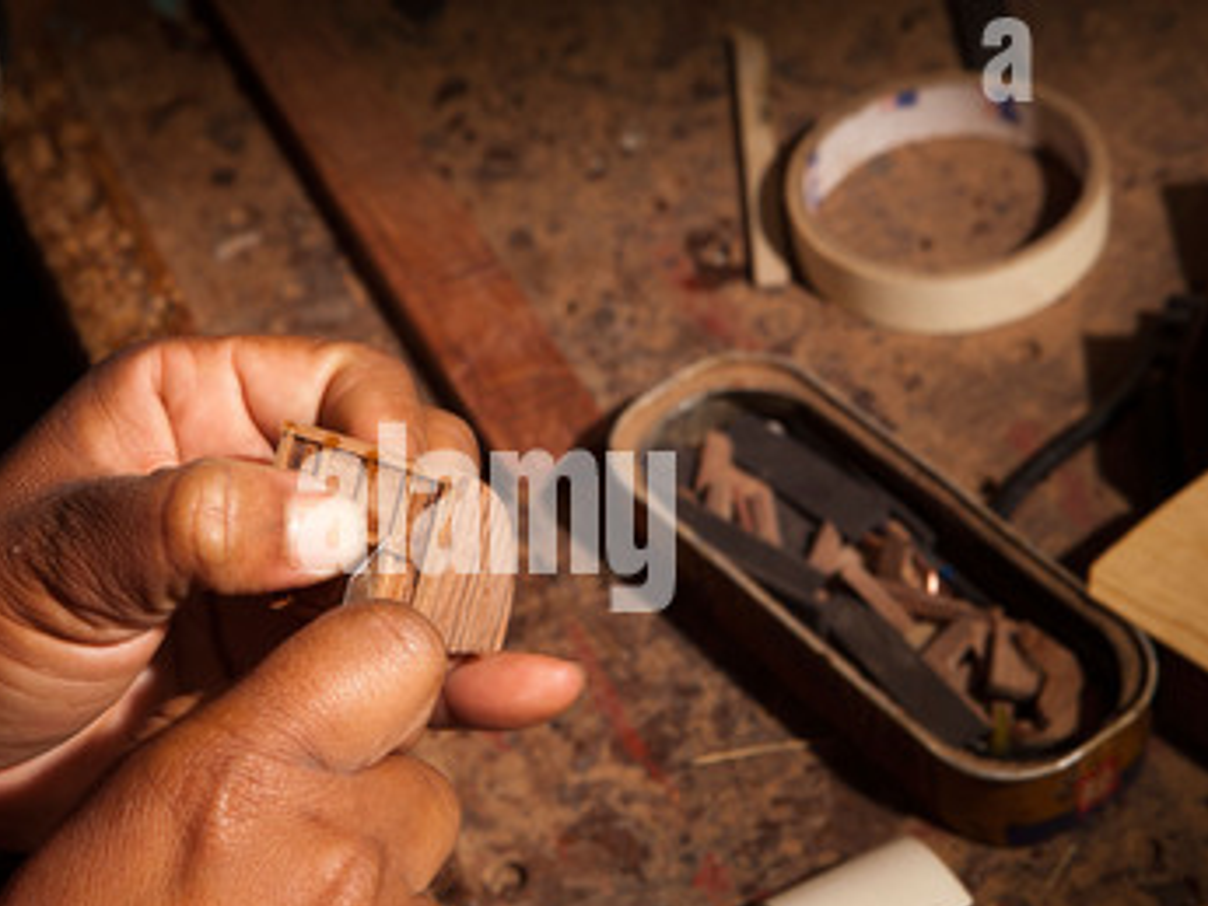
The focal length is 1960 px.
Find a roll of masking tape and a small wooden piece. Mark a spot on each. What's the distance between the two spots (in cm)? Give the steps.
Roll of masking tape: at (954, 285), depth ~ 59.7 cm
Small wooden piece: at (758, 162), depth ~ 65.1 cm
Offset across the image ~ 7.1 cm
Depth offset = 65.1 - 59.7 = 5.4 cm
Total distance = sqrt(offset across the image**2 + depth offset**2) = sqrt(7.1**2 + 5.4**2) = 8.9 cm
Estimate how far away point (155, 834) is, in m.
0.40
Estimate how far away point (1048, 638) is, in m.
0.54
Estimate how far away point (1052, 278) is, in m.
0.61
